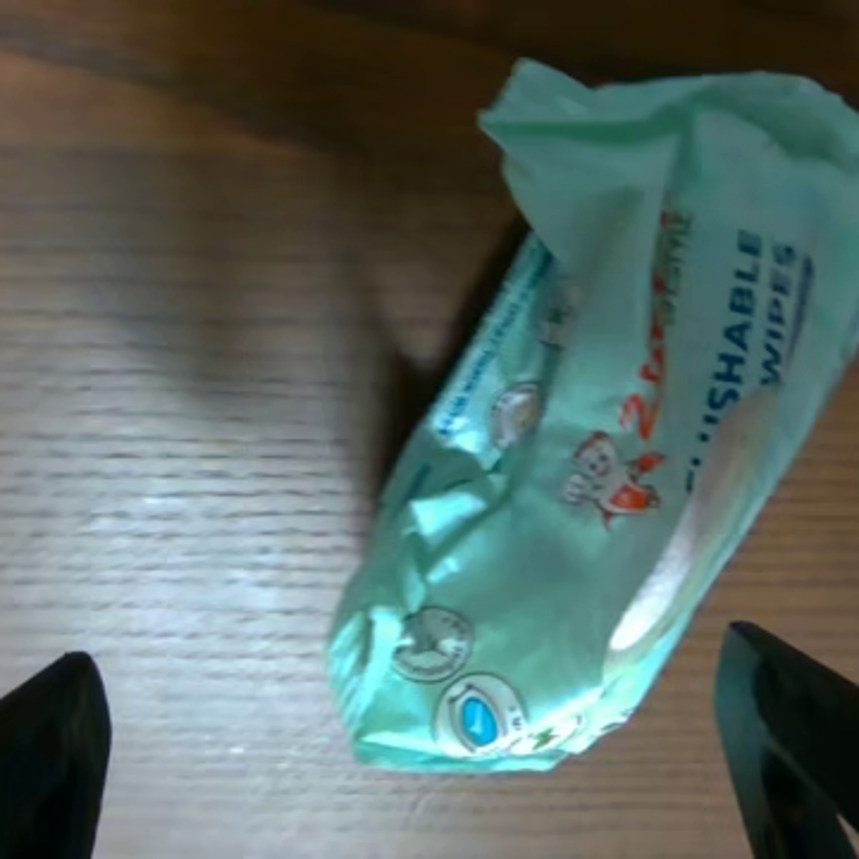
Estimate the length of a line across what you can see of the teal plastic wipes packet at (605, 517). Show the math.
True size ≈ 10.0 cm
Opposite edges: (532, 770), (736, 74)
Size in the image = √((736 - 532)² + (770 - 74)²) = 725 px
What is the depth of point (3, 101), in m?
0.115
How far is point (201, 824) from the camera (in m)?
0.165
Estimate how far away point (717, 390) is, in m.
0.097
